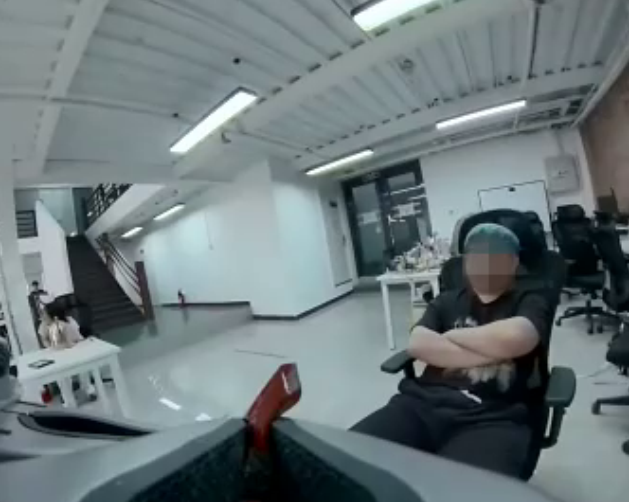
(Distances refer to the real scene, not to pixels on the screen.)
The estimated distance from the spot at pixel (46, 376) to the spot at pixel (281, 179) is 438 cm.
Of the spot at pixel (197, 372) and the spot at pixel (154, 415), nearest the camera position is the spot at pixel (154, 415).
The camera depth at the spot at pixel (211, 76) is 236 cm.
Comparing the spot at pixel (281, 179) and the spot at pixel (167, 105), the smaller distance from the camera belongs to the spot at pixel (167, 105).
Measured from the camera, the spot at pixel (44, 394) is 208 cm away.
